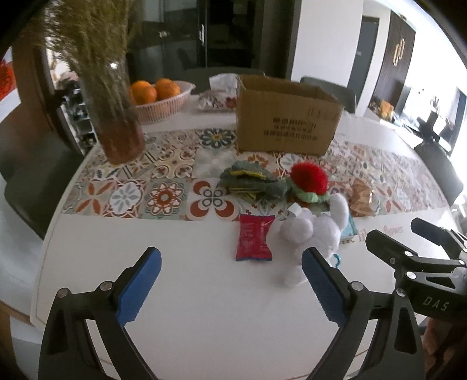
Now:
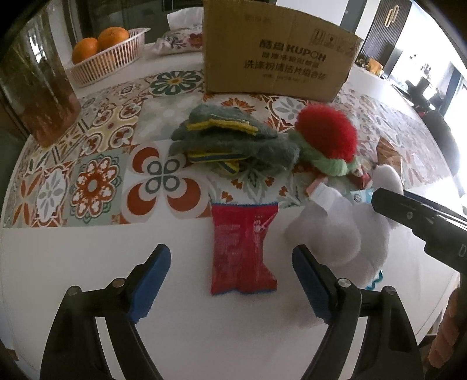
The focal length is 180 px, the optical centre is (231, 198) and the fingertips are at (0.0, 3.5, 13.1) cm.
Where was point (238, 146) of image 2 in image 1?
[256, 184]
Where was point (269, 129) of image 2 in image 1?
[273, 176]
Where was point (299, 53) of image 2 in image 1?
[298, 124]
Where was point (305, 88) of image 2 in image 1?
[304, 146]
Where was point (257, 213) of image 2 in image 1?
[263, 220]
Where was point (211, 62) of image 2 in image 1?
[242, 131]
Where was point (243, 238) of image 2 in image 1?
[255, 232]
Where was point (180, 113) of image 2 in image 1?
[222, 162]
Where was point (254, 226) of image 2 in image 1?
[261, 227]
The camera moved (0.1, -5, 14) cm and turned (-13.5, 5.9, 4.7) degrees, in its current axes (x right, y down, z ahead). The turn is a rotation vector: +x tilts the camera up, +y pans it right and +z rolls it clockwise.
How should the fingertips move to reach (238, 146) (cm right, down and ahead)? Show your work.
Same point in image 1: (256, 184)
Lens distortion: small
With the camera's turn undone = (256, 184) rotated by (13.5, -5.9, -4.7) degrees = (235, 139)
Parallax in y = 139 - 146 = -7 px, too small to triangulate
Depth: about 14.5 cm
Right of the camera: about 0.6 cm
Down from the camera: about -4.4 cm
Offset = (right, down, depth) - fingertips = (0.6, -4.4, 14.5) - (0.0, 3.5, 13.1) = (0.6, -7.9, 1.4) cm
Between the fingers? no
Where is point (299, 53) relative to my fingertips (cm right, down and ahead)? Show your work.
Same point in image 1: (298, 124)
Lens distortion: too large to triangulate
Depth: about 17.4 cm
Right of the camera: about 9.5 cm
Down from the camera: about -20.0 cm
Offset = (right, down, depth) - fingertips = (9.5, -20.0, 17.4) - (0.0, 3.5, 13.1) = (9.5, -23.5, 4.3) cm
Between the fingers? no
